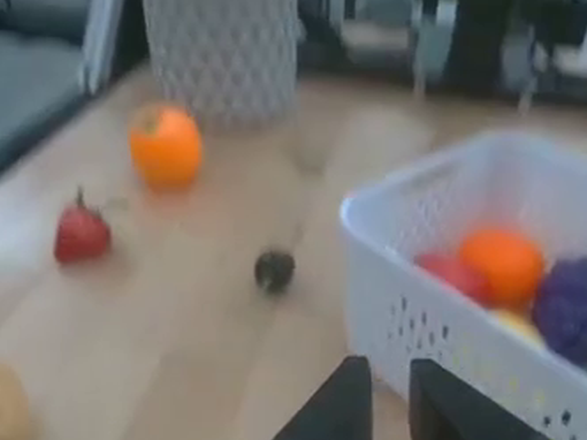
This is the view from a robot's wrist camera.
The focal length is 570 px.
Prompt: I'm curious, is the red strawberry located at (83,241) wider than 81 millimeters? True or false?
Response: False.

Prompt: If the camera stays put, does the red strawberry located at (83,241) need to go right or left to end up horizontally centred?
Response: Right.

